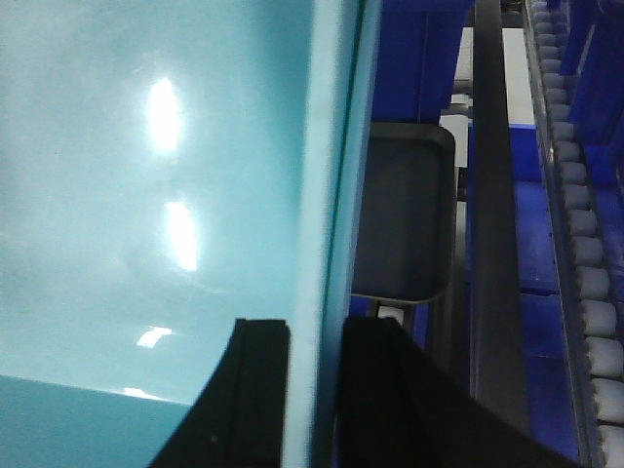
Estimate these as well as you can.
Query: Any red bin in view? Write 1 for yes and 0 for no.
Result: 0
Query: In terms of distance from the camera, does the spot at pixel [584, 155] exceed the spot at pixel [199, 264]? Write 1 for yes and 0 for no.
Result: 1
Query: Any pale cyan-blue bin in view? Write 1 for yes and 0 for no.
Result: 1
